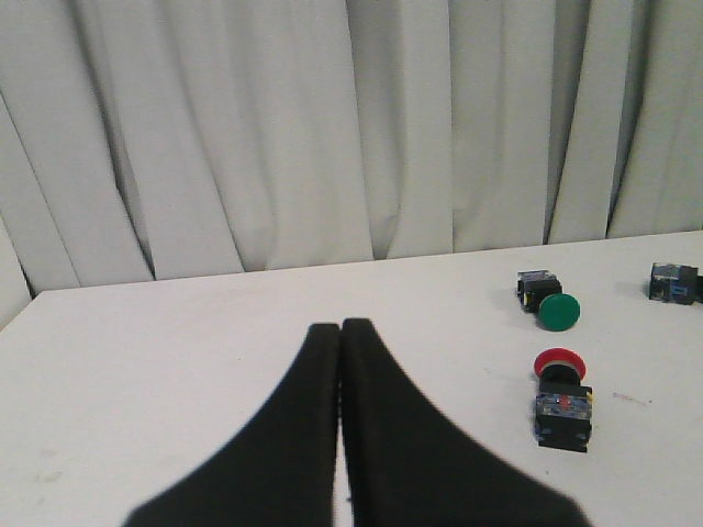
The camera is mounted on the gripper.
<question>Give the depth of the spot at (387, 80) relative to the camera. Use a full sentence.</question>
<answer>The camera depth at the spot at (387, 80) is 60.1 cm.</answer>
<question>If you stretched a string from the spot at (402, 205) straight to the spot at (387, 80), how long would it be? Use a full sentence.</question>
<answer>In the real scene, the spot at (402, 205) and the spot at (387, 80) are separated by 14.7 cm, point to point.</answer>
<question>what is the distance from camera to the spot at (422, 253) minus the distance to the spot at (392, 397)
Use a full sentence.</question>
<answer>The distance from the camera to the spot at (422, 253) minus the distance to the spot at (392, 397) comes out to 60.7 cm.</answer>
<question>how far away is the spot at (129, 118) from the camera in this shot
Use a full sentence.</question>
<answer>The spot at (129, 118) lies at roughly 59.8 cm from the camera.</answer>
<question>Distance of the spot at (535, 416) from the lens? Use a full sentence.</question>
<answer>The estimated depth of the spot at (535, 416) from the camera is 41.9 cm.</answer>
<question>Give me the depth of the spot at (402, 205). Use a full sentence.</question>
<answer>In camera coordinates, the spot at (402, 205) has a depth of 65.2 cm.</answer>
